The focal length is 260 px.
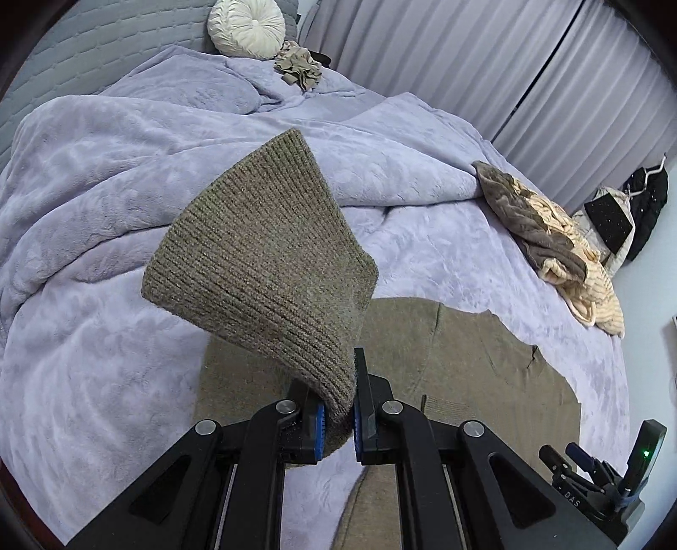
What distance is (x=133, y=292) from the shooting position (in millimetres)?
205

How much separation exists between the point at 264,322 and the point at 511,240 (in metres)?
0.661

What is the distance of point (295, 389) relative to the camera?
3.52 inches

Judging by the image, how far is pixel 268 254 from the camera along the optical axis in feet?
0.253

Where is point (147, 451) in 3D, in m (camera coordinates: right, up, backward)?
(-0.163, -0.137, -0.143)

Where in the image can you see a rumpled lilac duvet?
(126,169)

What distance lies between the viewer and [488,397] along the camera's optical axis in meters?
0.281

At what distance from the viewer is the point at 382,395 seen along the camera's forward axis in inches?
3.40

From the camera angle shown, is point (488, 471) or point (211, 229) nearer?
point (488, 471)

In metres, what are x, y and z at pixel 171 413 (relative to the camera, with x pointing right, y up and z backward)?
(-0.145, -0.106, -0.172)

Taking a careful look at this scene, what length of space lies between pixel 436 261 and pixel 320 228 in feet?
1.060

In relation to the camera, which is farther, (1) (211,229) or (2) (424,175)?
(2) (424,175)

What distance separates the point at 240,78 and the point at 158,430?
0.837m

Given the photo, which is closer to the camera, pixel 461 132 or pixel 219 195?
pixel 219 195

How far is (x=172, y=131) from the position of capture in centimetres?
30.5

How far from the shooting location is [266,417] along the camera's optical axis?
0.071m

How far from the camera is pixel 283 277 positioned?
0.079 metres

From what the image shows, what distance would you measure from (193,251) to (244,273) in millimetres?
16
